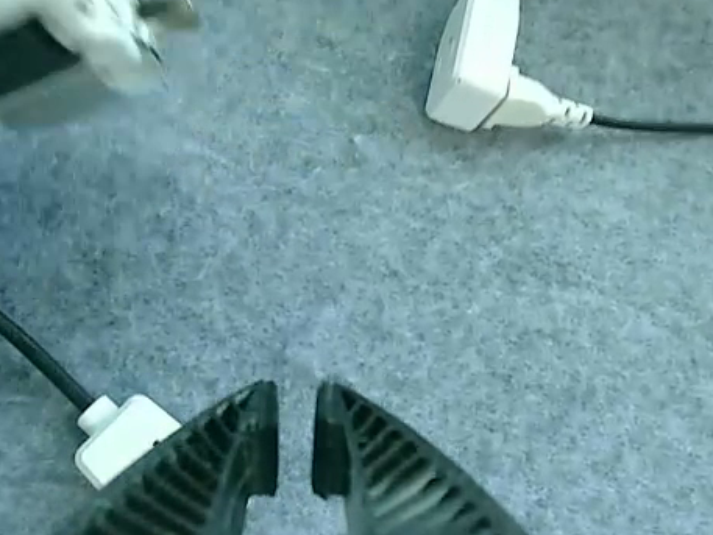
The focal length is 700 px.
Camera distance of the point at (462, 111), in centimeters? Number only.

25.2

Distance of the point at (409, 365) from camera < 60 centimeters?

yes

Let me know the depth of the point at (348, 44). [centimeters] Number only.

26.5

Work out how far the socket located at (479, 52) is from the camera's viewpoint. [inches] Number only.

9.5

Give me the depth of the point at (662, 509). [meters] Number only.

0.247

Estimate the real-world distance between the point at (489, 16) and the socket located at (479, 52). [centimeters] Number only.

1.6

